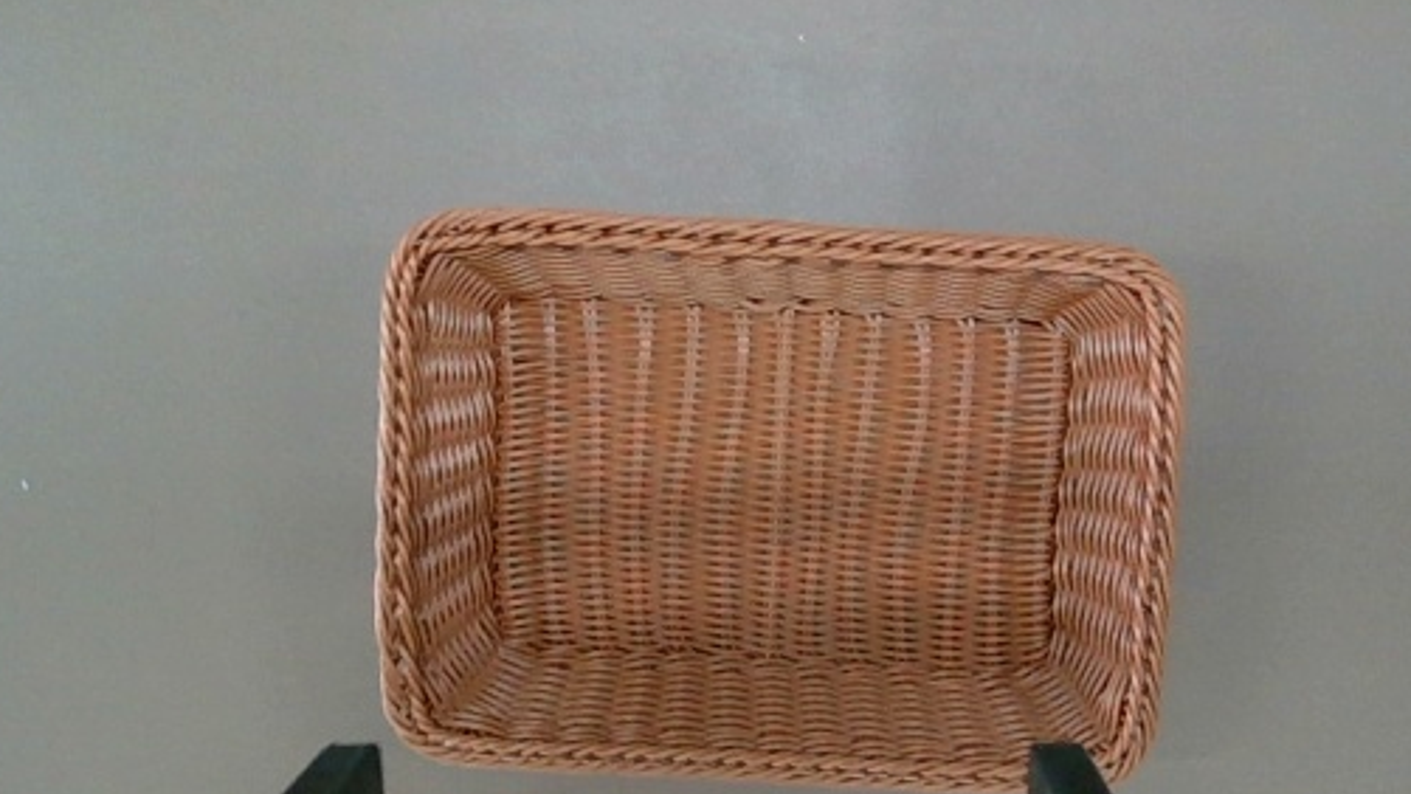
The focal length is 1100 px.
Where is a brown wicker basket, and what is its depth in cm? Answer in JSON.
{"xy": [773, 499], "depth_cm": 52.9}
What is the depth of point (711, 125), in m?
0.521
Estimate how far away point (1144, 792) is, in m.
0.546
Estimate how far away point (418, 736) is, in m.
0.477
